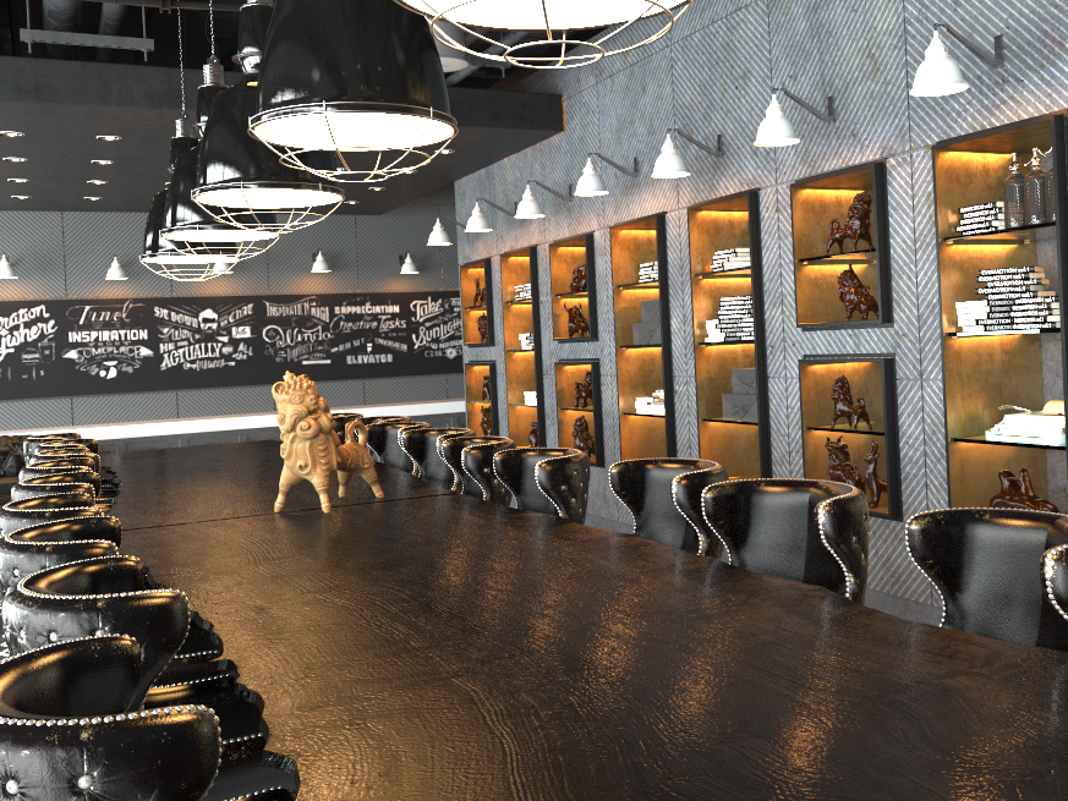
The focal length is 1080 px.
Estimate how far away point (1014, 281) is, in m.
4.920
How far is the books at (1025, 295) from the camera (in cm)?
494.0
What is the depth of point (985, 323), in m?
4.992
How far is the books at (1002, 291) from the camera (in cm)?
492.2
